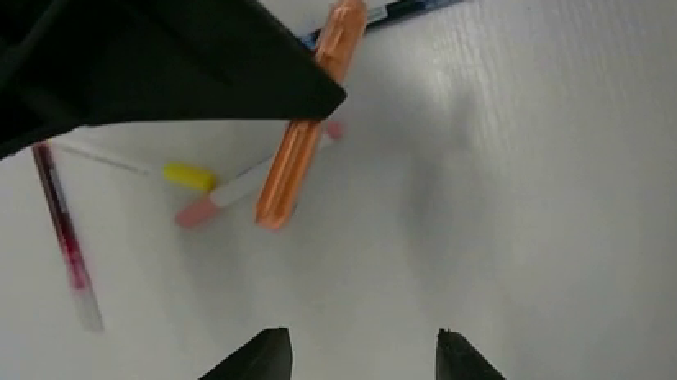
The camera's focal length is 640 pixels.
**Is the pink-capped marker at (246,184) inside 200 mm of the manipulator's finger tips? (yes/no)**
no

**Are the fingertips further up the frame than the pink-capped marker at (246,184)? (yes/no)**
no

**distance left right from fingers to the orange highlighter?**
left by 6 mm

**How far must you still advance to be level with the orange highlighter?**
roughly 115 mm

